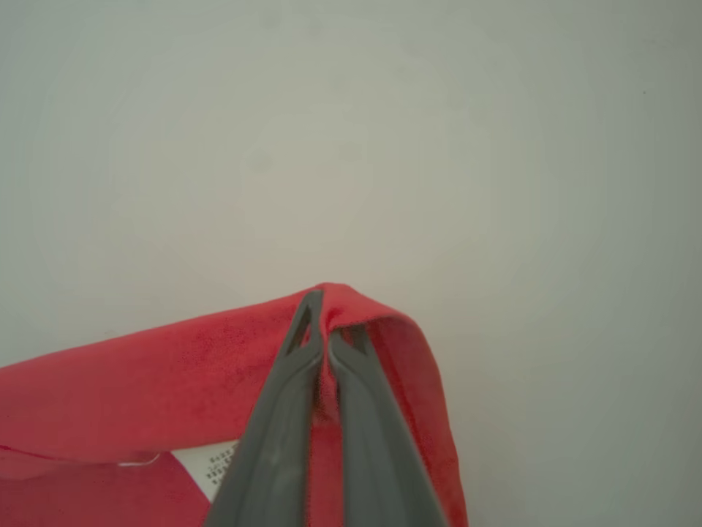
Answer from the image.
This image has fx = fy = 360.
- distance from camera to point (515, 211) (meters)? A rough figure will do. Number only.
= 0.16
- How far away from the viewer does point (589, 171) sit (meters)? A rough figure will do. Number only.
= 0.16
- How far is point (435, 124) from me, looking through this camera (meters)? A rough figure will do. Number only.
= 0.17
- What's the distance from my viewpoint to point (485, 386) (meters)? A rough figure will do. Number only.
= 0.15
